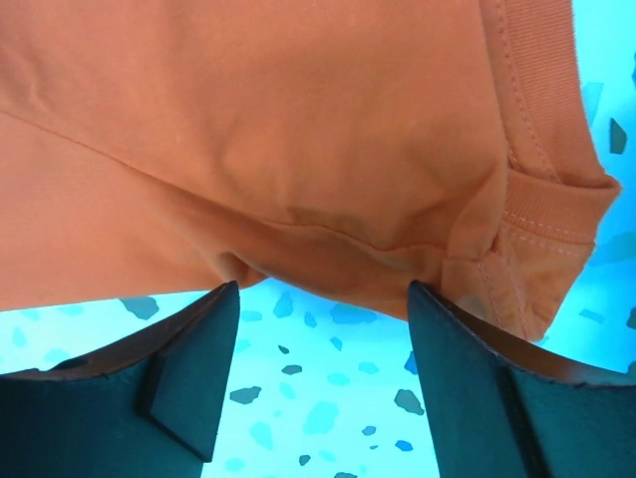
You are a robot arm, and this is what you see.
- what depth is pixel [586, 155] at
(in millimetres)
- 127 millimetres
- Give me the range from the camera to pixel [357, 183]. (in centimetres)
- 13.7 centimetres
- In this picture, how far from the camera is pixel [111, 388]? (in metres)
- 0.062 metres
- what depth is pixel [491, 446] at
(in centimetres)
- 7.4 centimetres
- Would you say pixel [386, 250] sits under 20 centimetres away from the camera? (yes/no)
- yes
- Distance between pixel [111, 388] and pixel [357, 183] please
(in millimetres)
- 98 millimetres
